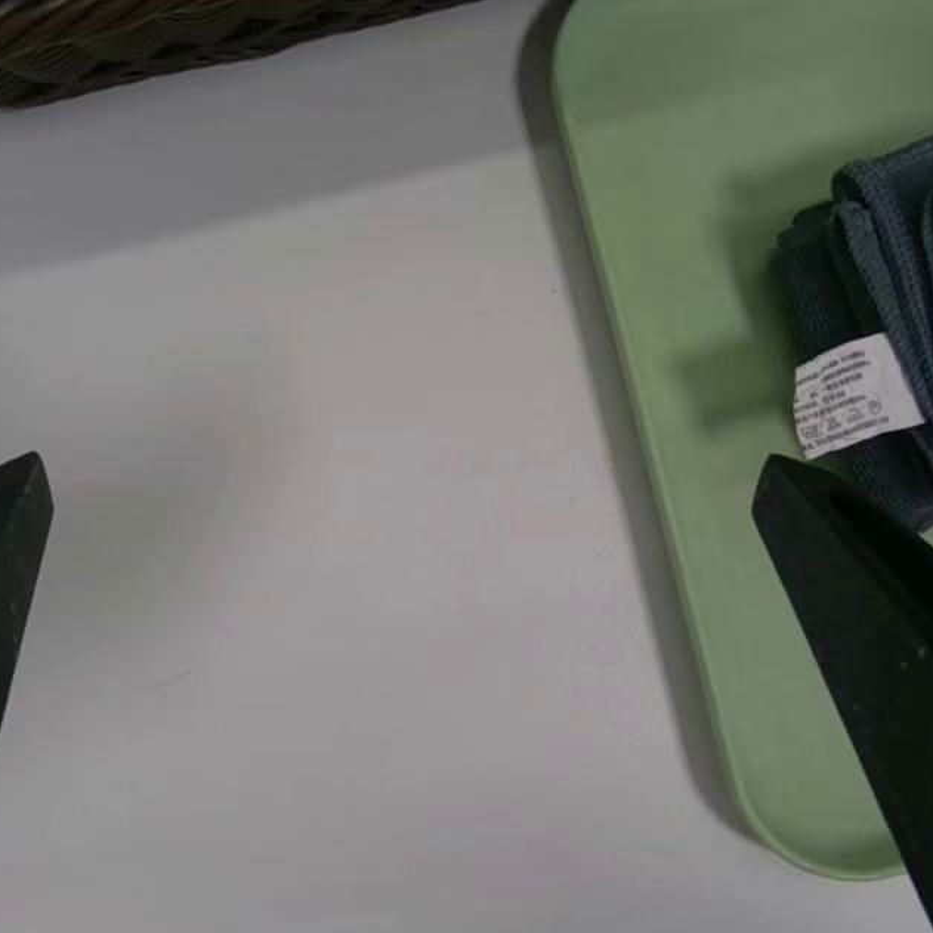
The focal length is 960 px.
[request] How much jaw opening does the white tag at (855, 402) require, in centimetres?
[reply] 2.9 centimetres.
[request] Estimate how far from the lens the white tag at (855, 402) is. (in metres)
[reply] 0.242 metres.
